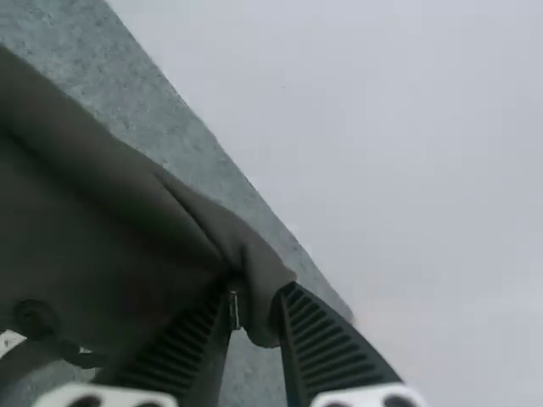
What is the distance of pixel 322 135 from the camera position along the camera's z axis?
0.455 meters

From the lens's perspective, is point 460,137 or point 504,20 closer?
point 504,20

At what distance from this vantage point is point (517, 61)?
1.123ft

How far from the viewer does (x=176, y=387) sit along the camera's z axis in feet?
0.256

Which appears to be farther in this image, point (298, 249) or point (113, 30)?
point (298, 249)

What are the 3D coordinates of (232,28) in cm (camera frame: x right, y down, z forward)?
(-4.8, -18.1, 39.4)

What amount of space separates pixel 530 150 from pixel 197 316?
0.414 metres

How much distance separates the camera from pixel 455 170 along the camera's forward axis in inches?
17.21

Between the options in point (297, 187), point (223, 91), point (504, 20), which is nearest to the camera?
point (504, 20)

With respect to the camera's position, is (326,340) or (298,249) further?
(298,249)

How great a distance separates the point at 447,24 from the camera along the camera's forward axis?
33.8 centimetres

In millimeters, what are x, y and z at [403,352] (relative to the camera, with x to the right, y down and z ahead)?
(179, 214, 554)

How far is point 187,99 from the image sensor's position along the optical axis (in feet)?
1.546

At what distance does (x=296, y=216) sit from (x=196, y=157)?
0.182 m

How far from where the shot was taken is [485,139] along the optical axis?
1.315 ft

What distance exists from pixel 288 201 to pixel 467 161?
237mm

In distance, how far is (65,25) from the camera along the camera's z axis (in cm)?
36.3

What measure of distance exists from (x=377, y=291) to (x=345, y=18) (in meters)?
0.435

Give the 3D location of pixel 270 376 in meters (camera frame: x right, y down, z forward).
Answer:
(-0.011, 0.210, 0.469)

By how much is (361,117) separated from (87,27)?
0.972 feet

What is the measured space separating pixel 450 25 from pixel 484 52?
4.0 cm

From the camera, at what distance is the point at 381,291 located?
0.634m

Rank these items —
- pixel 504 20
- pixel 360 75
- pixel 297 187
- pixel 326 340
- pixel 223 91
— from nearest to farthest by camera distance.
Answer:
pixel 326 340 < pixel 504 20 < pixel 360 75 < pixel 223 91 < pixel 297 187
